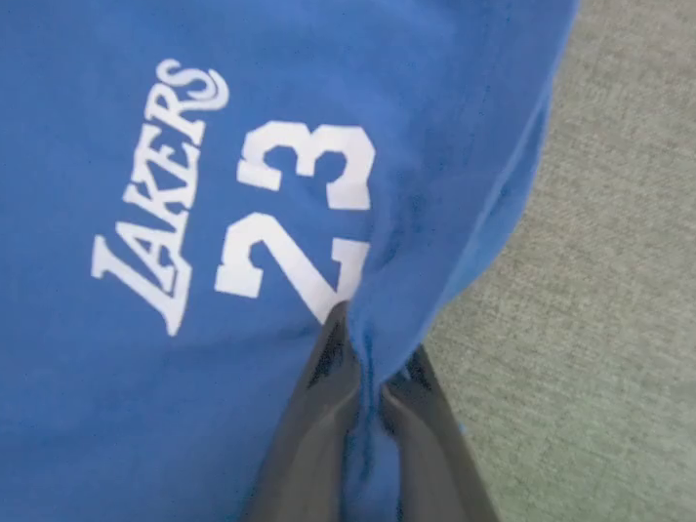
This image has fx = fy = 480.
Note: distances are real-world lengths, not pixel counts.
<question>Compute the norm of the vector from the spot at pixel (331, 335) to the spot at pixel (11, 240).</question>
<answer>As the crow flies, the spot at pixel (331, 335) to the spot at pixel (11, 240) is 7.1 cm.</answer>
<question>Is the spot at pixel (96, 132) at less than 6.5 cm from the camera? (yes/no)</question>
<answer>no</answer>
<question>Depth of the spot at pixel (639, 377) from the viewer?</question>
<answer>Along the camera's viewing axis, the spot at pixel (639, 377) is 9.5 cm out.</answer>
